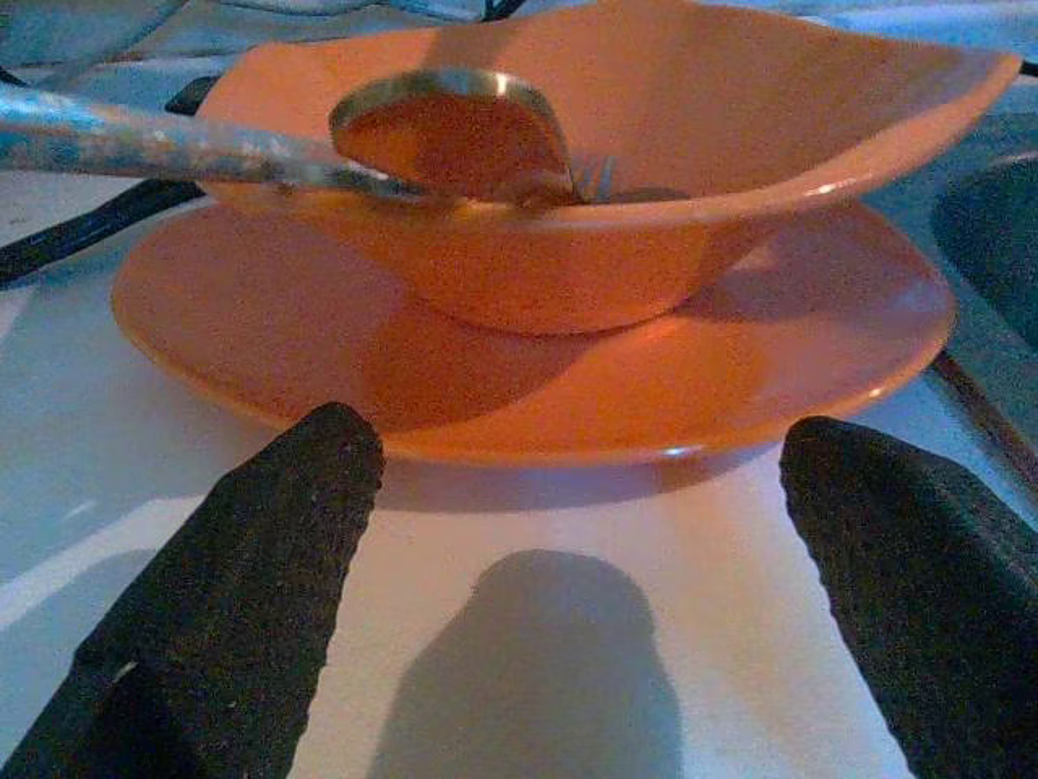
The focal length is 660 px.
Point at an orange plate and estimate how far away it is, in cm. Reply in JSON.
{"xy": [534, 374], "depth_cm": 16.2}
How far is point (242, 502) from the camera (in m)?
0.073
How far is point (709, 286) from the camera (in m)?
0.189
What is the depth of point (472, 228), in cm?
9.4
